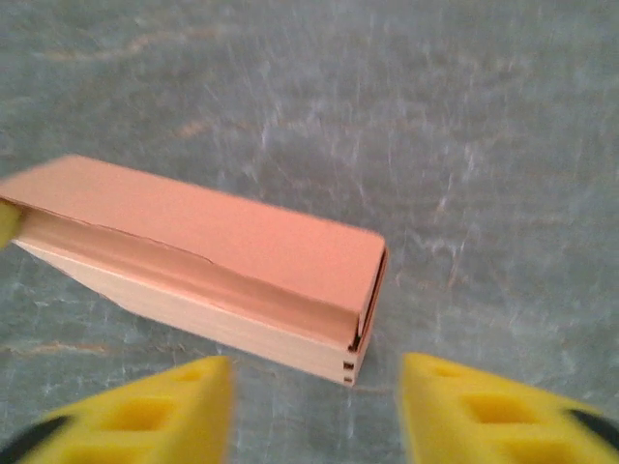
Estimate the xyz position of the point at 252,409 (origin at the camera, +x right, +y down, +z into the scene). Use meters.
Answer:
(-0.035, 0.105, 0.218)

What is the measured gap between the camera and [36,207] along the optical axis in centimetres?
13.8

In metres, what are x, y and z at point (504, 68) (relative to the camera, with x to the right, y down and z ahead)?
(0.143, -0.120, 0.280)

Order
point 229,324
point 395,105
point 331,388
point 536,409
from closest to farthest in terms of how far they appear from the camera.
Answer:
point 536,409
point 229,324
point 331,388
point 395,105

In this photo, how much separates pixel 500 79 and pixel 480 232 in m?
0.123

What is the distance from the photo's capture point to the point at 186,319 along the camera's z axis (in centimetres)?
18.7

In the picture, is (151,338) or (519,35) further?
(519,35)

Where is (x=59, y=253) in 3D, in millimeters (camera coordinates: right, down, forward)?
(-99, 10, 147)

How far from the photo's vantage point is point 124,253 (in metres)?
0.141

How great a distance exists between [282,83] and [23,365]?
0.268 meters

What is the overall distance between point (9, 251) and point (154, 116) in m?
0.146

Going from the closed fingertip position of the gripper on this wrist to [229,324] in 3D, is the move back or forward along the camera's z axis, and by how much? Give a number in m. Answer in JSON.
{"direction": "forward", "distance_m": 0.061}

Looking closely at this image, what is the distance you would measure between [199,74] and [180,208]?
0.693 feet

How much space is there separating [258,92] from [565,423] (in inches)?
11.36

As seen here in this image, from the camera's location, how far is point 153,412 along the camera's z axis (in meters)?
0.073

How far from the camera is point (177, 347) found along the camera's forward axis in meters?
0.236

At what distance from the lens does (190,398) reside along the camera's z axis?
0.228 ft

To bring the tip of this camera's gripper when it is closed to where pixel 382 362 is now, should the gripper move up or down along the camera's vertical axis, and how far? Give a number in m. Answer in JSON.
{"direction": "down", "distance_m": 0.043}

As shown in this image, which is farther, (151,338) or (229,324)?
(151,338)

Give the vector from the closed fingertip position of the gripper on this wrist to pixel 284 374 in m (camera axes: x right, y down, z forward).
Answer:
(-0.017, 0.051, 0.129)

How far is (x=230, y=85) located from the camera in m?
0.304

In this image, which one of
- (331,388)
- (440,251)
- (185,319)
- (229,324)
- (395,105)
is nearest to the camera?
(229,324)

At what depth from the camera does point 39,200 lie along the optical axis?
0.462ft

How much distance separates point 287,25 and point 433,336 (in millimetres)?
273

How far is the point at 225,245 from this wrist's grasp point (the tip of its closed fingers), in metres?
0.058

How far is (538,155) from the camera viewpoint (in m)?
0.252
